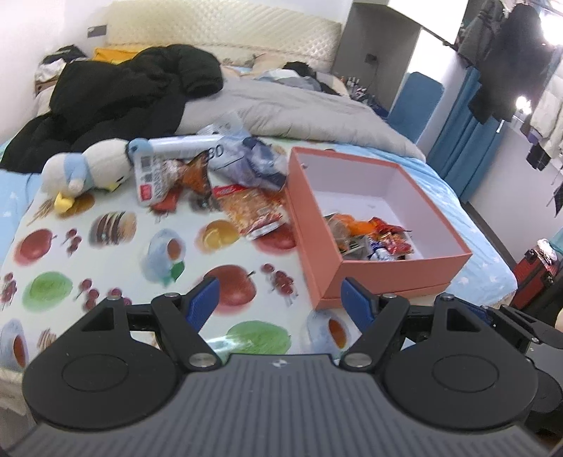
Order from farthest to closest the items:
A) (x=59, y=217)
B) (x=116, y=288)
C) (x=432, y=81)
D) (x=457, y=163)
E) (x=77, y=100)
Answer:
1. (x=457, y=163)
2. (x=432, y=81)
3. (x=77, y=100)
4. (x=59, y=217)
5. (x=116, y=288)

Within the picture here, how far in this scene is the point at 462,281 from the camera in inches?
19.99

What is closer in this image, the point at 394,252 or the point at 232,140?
the point at 394,252

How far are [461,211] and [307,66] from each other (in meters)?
1.322

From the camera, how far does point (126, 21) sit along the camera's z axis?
1.193m

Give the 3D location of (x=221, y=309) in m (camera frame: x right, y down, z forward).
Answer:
(-0.087, 0.129, 0.364)

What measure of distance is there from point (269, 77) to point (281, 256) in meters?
1.133

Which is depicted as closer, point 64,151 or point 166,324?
point 166,324

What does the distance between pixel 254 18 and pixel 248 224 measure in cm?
176.4

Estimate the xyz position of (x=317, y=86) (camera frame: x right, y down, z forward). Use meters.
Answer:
(0.206, -0.750, 1.323)

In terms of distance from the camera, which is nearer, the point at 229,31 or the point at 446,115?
the point at 229,31

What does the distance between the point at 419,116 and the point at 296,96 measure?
1.069 metres

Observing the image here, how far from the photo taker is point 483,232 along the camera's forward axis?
73.93 inches

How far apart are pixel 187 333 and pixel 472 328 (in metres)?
0.095

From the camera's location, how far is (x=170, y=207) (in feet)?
1.595

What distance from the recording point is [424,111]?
153.8 centimetres

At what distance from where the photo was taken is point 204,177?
20.90 inches

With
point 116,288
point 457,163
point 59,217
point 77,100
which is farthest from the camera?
point 457,163

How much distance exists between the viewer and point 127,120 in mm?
589

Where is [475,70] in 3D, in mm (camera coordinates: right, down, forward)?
(1702, -1316, 1525)

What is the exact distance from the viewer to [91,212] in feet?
1.432

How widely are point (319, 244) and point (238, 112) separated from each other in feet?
1.824

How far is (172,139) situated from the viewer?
1.952 feet
